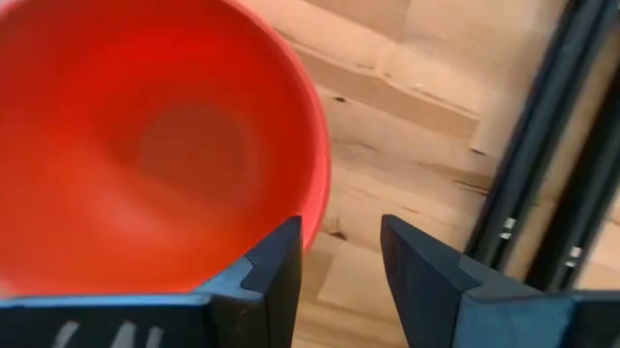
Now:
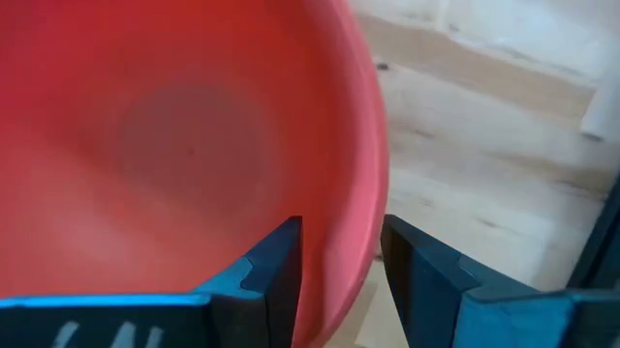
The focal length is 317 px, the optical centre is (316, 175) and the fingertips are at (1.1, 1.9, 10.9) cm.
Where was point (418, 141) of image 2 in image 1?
[365, 152]
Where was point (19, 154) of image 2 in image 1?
[67, 154]
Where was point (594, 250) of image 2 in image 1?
[478, 229]
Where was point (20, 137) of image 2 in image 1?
[68, 141]
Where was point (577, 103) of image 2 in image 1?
[468, 129]
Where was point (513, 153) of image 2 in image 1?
[428, 161]
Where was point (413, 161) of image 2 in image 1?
[361, 166]
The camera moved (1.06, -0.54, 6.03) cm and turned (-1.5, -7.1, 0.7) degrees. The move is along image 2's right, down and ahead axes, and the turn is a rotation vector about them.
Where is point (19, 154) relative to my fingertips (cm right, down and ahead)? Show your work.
Same point in image 1: (67, 154)
Lens distortion: small
Corrected for the turn = (67, 154) rotated by (1.5, 7.1, -0.7) degrees = (125, 150)
Disparity in x = 125 − 19 = 106 px
Pixels from centre = 125 − 316 = -191 px
Depth = (focal length × move right − pixels from centre × move ahead) / disparity = (317 × 1.06 − (-191) × 6.03) / 106 = (336.02 − (-1151.73)) / 106 = 1487.75 / 106 = 14.0 cm
Right of the camera ≈ -13.3 cm
Down from the camera ≈ -0.9 cm
From the fingertips = (right, down, depth) − fingertips = (-13.3, -0.9, 14.0) − (1.1, 1.9, 10.9) = (-14.4, -2.8, 3.1) cm
Is that point where the fingertips would close? no
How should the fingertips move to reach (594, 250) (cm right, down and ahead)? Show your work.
Same point in image 1: (478, 229)
Lens distortion: small
Corrected for the turn = (478, 229) rotated by (1.5, 7.1, -0.7) degrees = (531, 222)
Disparity in x = 531 − 594 = -63 px
Pixels from centre = 531 − 316 = 215 px
Depth = (focal length × move right − pixels from centre × move ahead) / disparity = (317 × 1.06 − 215 × 6.03) / (-63) = (336.02 − 1296.45) / (-63) = -960.43 / (-63) = 15.2 cm
Right of the camera ≈ 13.5 cm
Down from the camera ≈ 3.7 cm
From the fingertips = (right, down, depth) − fingertips = (13.5, 3.7, 15.2) − (1.1, 1.9, 10.9) = (12.4, 1.8, 4.3) cm
Is that point where the fingertips would close? no
